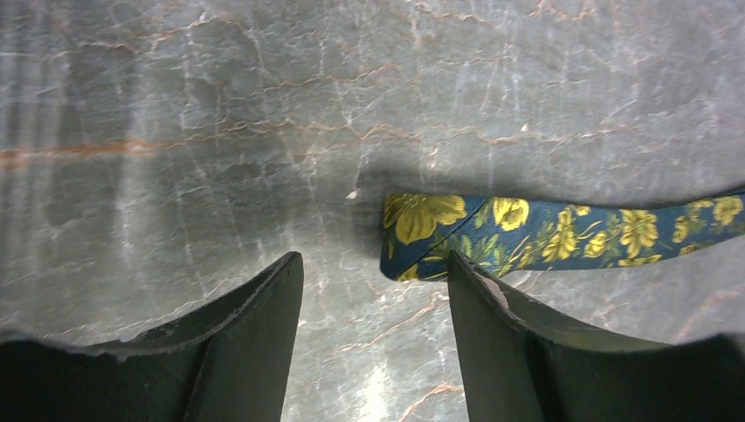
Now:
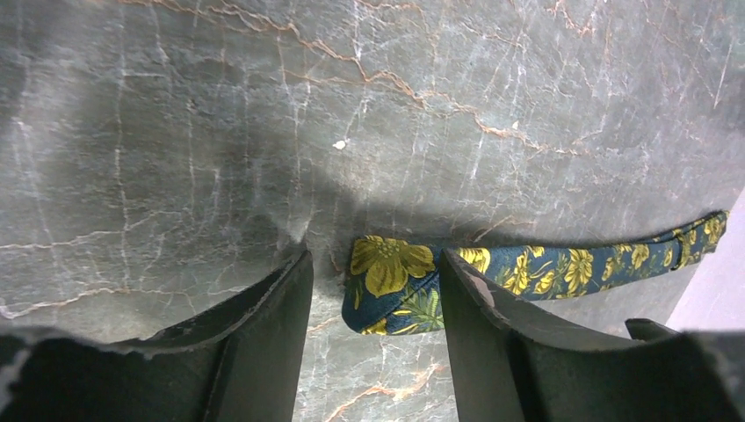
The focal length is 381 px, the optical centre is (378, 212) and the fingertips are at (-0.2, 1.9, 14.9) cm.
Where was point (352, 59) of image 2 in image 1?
[345, 126]
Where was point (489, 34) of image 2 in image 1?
[471, 60]
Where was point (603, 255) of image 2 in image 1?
[671, 214]
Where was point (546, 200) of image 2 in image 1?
[584, 184]
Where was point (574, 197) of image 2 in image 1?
[620, 173]
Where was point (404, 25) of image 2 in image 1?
[384, 83]
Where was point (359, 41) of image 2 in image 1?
[347, 111]
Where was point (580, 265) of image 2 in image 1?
[638, 227]
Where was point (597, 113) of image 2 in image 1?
[625, 85]
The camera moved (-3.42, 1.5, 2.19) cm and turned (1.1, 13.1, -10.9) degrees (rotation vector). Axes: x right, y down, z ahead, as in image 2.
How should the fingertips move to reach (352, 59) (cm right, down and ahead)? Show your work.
Match in image 1: (345, 126)
Lens distortion: small
Without the rotation = (345, 126) rotated by (-1.1, -13.1, 10.9) degrees = (272, 117)
Shift in x = 272 - 352 = -80 px
Pixels from centre = 272 - 378 = -106 px
Depth = (focal length * move right - pixels from centre * move ahead) / shift = (381 * (-3.42) - (-106) * 2.19) / (-80) = (-1303.02 - (-232.14)) / (-80) = -1070.88 / (-80) = 13.4 cm
Right of the camera = (x - centre x) * depth / focal length = (352 - 378) * 13.4 / 381 = -0.9 cm
Down from the camera = (y - centre y) * depth / focal length = (59 - 212) * 13.4 / 381 = -5.4 cm
Offset = (right, down, depth) - fingertips = (-0.9, -5.4, 13.4) - (-0.2, 1.9, 14.9) = (-0.7, -7.3, -1.5) cm
Is that point where the fingertips would close? no
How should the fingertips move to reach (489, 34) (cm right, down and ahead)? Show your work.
Match in image 1: (471, 60)
Lens distortion: small
Without the rotation = (471, 60) rotated by (-1.1, -13.1, 10.9) degrees = (407, 85)
Shift in x = 407 - 489 = -82 px
Pixels from centre = 407 - 378 = 29 px
Depth = (focal length * move right - pixels from centre * move ahead) / shift = (381 * (-3.42) - 29 * 2.19) / (-82) = (-1303.02 - 63.51) / (-82) = -1366.53 / (-82) = 16.7 cm
Right of the camera = (x - centre x) * depth / focal length = (489 - 378) * 16.7 / 381 = 4.9 cm
Down from the camera = (y - centre y) * depth / focal length = (34 - 212) * 16.7 / 381 = -7.8 cm
Offset = (right, down, depth) - fingertips = (4.9, -7.8, 16.7) - (-0.2, 1.9, 14.9) = (5.1, -9.7, 1.8) cm
Is that point where the fingertips would close? no
